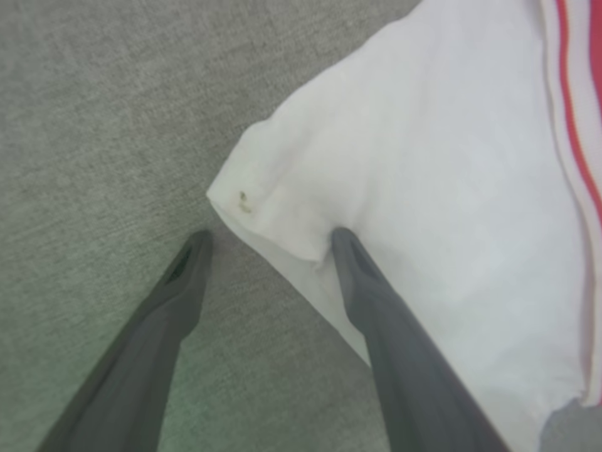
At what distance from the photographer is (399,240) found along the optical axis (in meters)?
0.107

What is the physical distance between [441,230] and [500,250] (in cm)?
2.5

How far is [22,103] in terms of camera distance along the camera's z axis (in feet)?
0.283

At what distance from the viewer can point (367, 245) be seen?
106 millimetres

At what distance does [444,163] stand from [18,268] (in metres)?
0.140

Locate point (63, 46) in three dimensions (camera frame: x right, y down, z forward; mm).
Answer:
(-73, -56, 87)

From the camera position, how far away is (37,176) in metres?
0.088

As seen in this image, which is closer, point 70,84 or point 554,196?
point 70,84

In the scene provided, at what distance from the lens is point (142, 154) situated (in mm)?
92

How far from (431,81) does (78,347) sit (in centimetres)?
14.2

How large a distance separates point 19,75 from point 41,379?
0.312ft

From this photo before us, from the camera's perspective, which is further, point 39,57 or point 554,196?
point 554,196

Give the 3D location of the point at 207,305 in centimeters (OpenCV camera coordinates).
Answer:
(-2.9, 2.5, 9.7)

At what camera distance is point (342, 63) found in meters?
0.098

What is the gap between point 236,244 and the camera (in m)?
0.097

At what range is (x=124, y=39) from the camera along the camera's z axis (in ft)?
0.294
